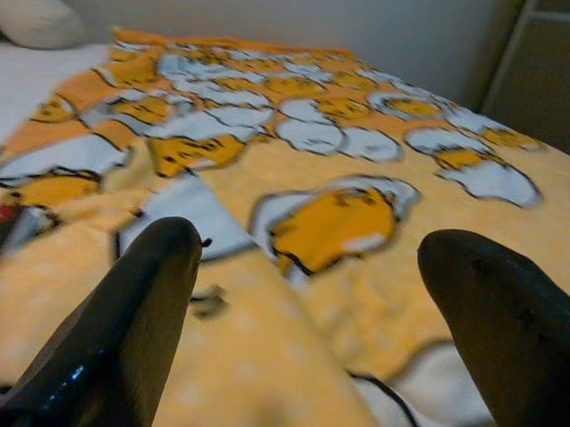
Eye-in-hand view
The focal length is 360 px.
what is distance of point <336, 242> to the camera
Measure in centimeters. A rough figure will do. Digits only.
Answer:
32
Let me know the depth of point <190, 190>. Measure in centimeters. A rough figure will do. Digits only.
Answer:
26
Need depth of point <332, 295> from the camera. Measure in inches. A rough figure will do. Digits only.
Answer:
11
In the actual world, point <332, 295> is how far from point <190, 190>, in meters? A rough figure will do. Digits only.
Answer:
0.13
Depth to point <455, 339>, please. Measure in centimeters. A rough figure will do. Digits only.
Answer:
9
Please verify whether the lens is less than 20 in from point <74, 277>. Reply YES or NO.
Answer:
YES.
